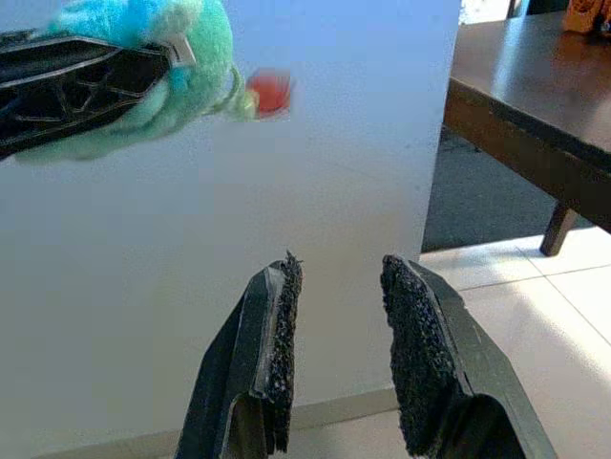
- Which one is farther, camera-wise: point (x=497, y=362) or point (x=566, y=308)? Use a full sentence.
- In this photo, of point (x=497, y=362) and point (x=566, y=308), the more distant one is point (x=566, y=308).
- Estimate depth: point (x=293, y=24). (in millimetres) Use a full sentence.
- The depth of point (x=293, y=24) is 376 mm.
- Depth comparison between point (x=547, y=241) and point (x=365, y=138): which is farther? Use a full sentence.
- Between point (x=547, y=241) and point (x=365, y=138), the one lying at greater depth is point (x=547, y=241).
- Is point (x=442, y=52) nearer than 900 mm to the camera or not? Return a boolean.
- true
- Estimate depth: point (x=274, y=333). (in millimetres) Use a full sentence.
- Point (x=274, y=333) has a depth from the camera of 80 mm.
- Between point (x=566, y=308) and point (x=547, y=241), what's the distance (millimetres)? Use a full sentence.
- The distance separating point (x=566, y=308) and point (x=547, y=241) is roughly 252 mm.
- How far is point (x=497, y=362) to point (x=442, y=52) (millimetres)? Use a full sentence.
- In the real scene, point (x=497, y=362) and point (x=442, y=52) are separated by 449 mm, point to point.
